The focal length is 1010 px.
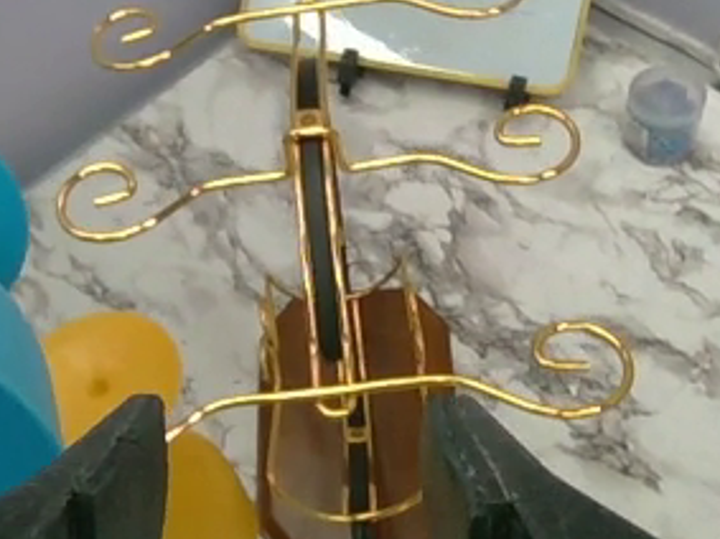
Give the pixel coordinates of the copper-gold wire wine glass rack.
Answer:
(332,194)

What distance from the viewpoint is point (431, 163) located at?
2.718 feet

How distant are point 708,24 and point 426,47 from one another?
0.25 m

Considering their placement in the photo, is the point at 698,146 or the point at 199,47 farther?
the point at 199,47

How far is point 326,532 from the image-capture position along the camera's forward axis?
2.104ft

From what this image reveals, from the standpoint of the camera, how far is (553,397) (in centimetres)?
70.2

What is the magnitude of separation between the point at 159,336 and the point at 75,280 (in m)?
0.39

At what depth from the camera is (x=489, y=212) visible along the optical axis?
2.621 feet

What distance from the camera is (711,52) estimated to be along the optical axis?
87.1 centimetres

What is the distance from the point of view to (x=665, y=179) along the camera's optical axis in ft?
2.63

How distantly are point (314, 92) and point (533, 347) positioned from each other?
0.31 metres

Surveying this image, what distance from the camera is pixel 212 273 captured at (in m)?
0.79

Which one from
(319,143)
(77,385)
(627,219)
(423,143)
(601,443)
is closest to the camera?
(77,385)

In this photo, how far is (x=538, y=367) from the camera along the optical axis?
716 millimetres

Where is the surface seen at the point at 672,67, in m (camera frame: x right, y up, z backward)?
(0.271, 0.175, -0.873)

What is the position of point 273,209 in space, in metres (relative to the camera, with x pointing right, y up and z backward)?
(-0.071, 0.049, -0.822)

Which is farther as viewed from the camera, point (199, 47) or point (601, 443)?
point (199, 47)

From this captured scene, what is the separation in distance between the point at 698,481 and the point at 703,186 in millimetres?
250
